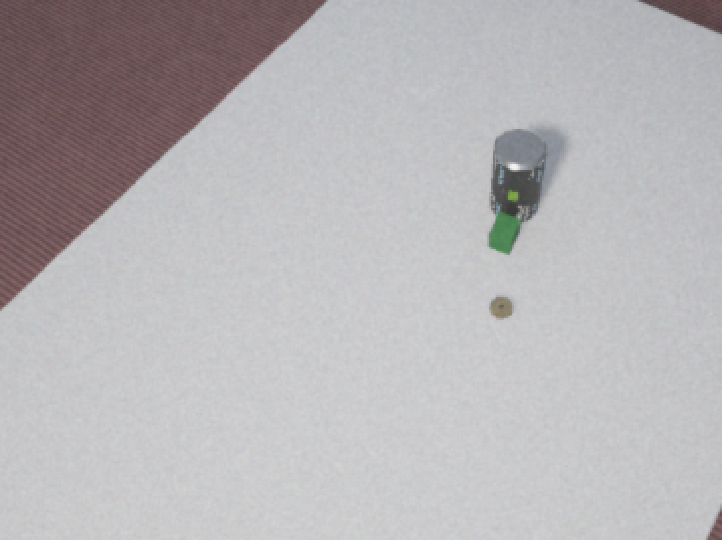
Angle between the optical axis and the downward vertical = 32 degrees
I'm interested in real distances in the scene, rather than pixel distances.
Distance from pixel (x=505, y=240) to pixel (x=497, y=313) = 0.095 m
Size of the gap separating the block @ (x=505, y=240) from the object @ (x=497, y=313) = 0.064 m
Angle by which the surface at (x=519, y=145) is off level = 0 degrees
